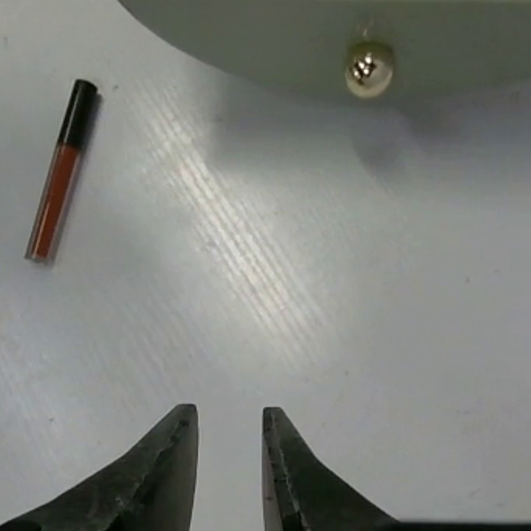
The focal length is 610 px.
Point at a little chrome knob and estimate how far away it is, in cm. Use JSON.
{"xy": [369, 71], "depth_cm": 25.5}
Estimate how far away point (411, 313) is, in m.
0.30
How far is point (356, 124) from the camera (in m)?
0.32
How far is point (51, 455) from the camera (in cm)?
32.0
